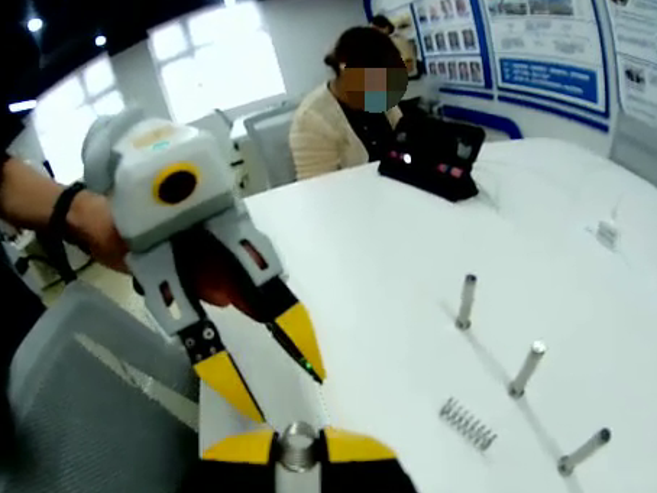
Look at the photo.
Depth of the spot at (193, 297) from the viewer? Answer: ~6.7 inches.
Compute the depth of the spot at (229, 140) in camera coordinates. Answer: ~157.9 inches.
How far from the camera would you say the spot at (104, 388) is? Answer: ~7.7 inches.
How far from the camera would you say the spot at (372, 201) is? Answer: ~21.2 inches.
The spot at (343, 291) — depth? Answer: ~13.6 inches.
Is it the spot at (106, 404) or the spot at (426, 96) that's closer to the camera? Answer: The spot at (106, 404).
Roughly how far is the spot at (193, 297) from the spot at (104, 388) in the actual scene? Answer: ~5.9 inches.
